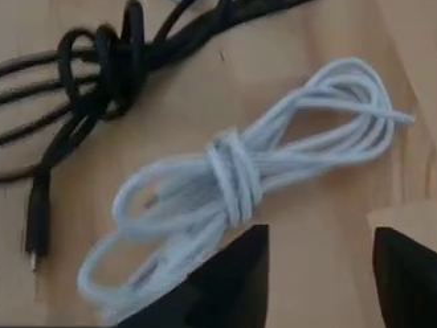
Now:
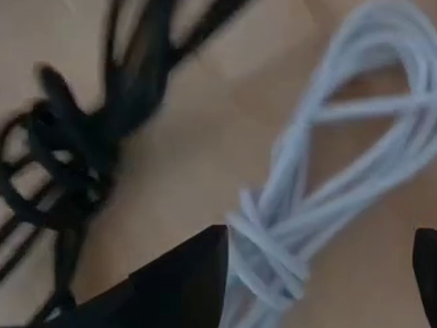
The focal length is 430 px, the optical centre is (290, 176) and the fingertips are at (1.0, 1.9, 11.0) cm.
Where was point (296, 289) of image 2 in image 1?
[248, 209]
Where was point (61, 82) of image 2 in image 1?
[141, 13]
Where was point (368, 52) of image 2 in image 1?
[338, 87]
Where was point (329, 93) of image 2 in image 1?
[311, 92]
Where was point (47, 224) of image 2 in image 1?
[74, 106]
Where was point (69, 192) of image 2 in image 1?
[102, 92]
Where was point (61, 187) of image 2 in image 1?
[99, 85]
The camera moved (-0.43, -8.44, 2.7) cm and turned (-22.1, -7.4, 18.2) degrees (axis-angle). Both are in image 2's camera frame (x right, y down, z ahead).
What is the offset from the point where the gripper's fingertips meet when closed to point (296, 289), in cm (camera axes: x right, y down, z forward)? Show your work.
In image 1: (248, 209)
Lens distortion: small
With the camera's turn undone = (248, 209) rotated by (22.1, 7.4, -18.2) degrees = (289, 45)
Disparity in y = 45 - 289 = -244 px
Pixels from centre = 45 - 176 = -131 px
Depth = (focal length * move down - pixels from centre * move ahead) / disparity = (430 * (-8.44) - (-131) * 2.7) / (-244) = (-3629.2 - (-353.7)) / (-244) = -3275.5 / (-244) = 13.4 cm
Right of the camera = (x - centre x) * depth / focal length = (296 - 290) * 13.4 / 430 = 0.2 cm
Down from the camera = (y - centre y) * depth / focal length = (289 - 176) * 13.4 / 430 = 3.5 cm
Offset = (right, down, depth) - fingertips = (0.2, 3.5, 13.4) - (1.0, 1.9, 11.0) = (-0.8, 1.6, 2.4) cm
Between the fingers? no
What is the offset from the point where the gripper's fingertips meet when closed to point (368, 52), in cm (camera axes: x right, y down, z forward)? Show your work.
In image 1: (338, 87)
Lens distortion: small
With the camera's turn undone = (338, 87) rotated by (22.1, 7.4, -18.2) degrees = (342, -137)
Disparity in y = -137 - 52 = -189 px
Pixels from centre = -137 - 176 = -313 px
Depth = (focal length * move down - pixels from centre * move ahead) / disparity = (430 * (-8.44) - (-313) * 2.7) / (-189) = (-3629.2 - (-845.1)) / (-189) = -2784.1 / (-189) = 14.7 cm
Right of the camera = (x - centre x) * depth / focal length = (368 - 290) * 14.7 / 430 = 2.7 cm
Down from the camera = (y - centre y) * depth / focal length = (52 - 176) * 14.7 / 430 = -4.2 cm
Offset = (right, down, depth) - fingertips = (2.7, -4.2, 14.7) - (1.0, 1.9, 11.0) = (1.7, -6.1, 3.7) cm
Between the fingers? no
